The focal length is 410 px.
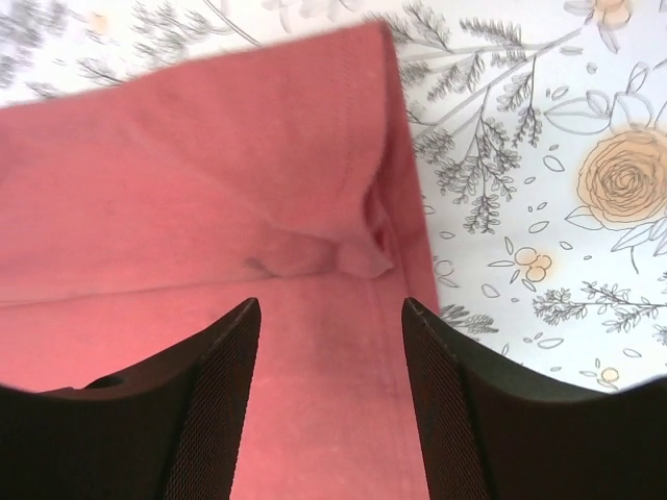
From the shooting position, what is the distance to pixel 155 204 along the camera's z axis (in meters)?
0.21

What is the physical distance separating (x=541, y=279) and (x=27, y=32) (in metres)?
0.27

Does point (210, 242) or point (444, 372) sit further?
point (210, 242)

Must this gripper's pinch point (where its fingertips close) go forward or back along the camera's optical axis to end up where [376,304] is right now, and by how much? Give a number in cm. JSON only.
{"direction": "forward", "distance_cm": 5.4}

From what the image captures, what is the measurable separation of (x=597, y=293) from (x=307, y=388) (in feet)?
0.49

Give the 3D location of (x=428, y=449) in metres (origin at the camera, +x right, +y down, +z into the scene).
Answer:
(0.025, 0.052, 0.108)

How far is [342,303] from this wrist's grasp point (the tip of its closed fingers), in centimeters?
5.8

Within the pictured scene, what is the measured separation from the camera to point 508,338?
0.20 metres

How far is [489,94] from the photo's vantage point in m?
0.17

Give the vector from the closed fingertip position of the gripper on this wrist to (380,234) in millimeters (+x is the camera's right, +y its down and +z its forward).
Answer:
(23, -28, 39)

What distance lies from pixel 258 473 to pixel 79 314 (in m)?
0.14

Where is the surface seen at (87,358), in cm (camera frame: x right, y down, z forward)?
(-14.8, 6.3, 24.4)

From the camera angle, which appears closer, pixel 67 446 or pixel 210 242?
pixel 67 446

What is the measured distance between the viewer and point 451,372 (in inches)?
3.37

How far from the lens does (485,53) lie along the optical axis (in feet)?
0.55

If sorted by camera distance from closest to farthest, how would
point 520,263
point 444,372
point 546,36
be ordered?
point 444,372
point 546,36
point 520,263

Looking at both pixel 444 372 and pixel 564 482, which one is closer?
pixel 564 482

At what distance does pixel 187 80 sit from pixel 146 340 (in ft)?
0.47

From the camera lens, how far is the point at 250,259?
0.21 m

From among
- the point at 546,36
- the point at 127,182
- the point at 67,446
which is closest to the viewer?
the point at 67,446

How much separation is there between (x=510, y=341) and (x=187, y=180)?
0.18 metres

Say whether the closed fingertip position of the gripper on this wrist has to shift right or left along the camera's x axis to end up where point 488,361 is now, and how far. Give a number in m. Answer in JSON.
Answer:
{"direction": "right", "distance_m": 0.035}

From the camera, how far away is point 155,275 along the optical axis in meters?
0.22

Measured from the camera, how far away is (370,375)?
0.703ft

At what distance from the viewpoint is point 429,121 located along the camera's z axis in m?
0.18

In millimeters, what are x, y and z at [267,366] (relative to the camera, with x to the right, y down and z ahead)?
(-36, 61, 223)

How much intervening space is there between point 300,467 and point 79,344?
0.15 metres
